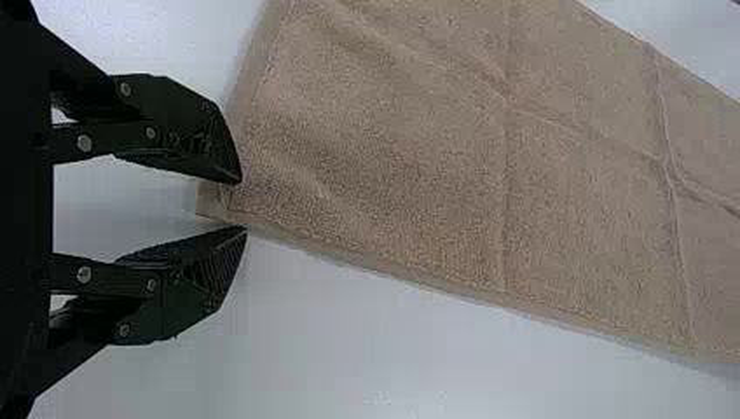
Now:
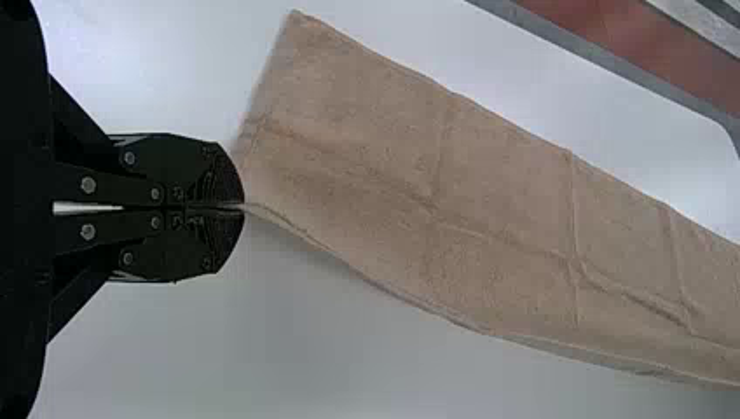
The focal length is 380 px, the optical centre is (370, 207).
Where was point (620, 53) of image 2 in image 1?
out of view
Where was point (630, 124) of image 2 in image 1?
[723, 37]
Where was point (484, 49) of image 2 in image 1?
out of view
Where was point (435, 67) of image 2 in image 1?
out of view
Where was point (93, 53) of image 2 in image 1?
out of view
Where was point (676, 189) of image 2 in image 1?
out of view
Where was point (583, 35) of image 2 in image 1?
out of view
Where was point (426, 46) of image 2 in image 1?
out of view
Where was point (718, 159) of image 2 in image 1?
out of view
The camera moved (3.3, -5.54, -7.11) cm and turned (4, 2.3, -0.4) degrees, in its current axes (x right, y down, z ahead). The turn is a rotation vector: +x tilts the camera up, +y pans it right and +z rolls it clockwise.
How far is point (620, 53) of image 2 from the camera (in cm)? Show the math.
In image 1: out of view, so can't triangulate
Depth ≈ 256.8 cm
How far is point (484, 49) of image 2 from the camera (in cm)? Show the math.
In image 1: out of view, so can't triangulate
Depth ≈ 52.4 cm
